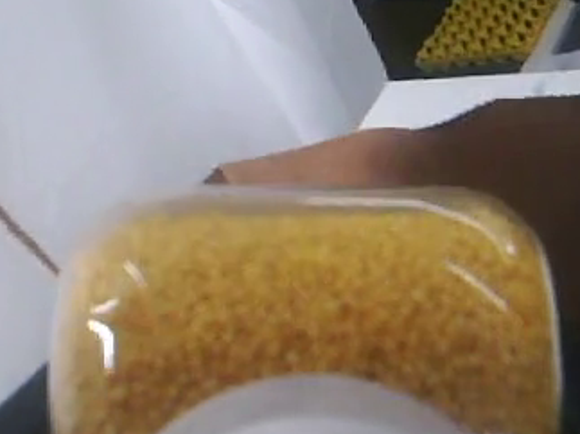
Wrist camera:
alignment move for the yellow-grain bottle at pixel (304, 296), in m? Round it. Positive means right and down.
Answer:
[0.00, -0.03]
